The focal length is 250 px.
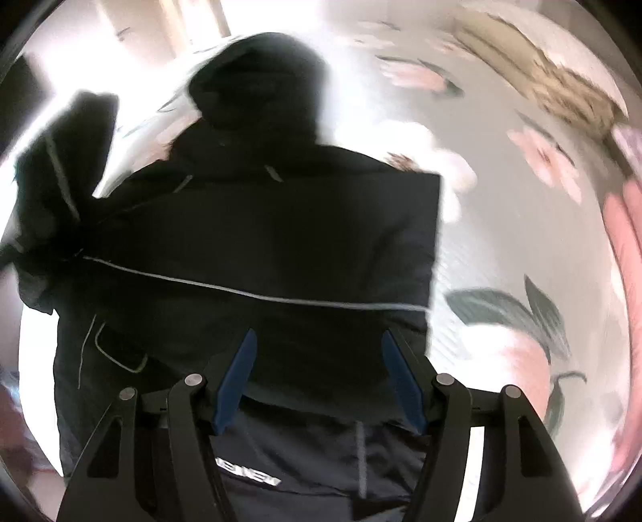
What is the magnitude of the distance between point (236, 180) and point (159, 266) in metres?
0.149

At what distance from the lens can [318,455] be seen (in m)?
0.183

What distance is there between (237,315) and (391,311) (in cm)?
14.2

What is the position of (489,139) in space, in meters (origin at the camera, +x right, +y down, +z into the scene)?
(0.321, -0.239, 0.338)

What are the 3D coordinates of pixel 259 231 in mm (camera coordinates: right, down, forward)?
(-63, -36, 251)

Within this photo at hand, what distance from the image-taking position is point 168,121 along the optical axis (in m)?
0.432

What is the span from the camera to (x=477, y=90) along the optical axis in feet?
1.394

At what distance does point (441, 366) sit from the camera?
0.220m

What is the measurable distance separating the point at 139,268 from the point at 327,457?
0.299 meters

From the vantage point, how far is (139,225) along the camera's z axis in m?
0.270

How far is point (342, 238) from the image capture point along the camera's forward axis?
24.4cm

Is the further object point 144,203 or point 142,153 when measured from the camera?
point 142,153

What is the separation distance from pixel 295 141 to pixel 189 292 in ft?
0.808

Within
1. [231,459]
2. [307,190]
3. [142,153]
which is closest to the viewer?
[231,459]

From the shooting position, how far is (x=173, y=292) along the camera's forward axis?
0.236m

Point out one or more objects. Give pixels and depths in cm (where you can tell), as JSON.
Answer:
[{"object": "large black hooded jacket", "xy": [249, 241], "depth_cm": 24.7}, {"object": "pale floral cover", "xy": [522, 241]}]

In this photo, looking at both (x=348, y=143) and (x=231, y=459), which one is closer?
(x=231, y=459)

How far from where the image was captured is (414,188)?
270 millimetres
